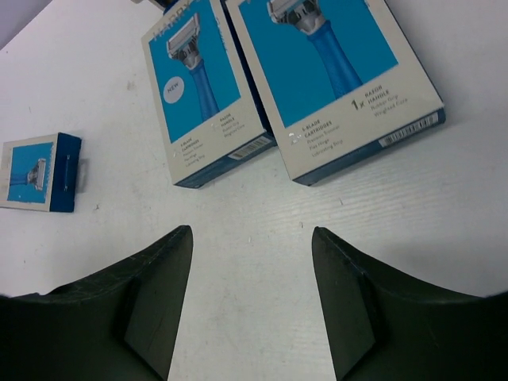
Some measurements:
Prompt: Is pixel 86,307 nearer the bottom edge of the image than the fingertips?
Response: yes

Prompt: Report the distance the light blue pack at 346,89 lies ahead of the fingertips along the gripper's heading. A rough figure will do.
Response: 12 cm

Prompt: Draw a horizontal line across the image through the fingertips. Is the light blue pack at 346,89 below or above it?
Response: above

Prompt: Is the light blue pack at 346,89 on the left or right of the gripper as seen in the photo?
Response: right

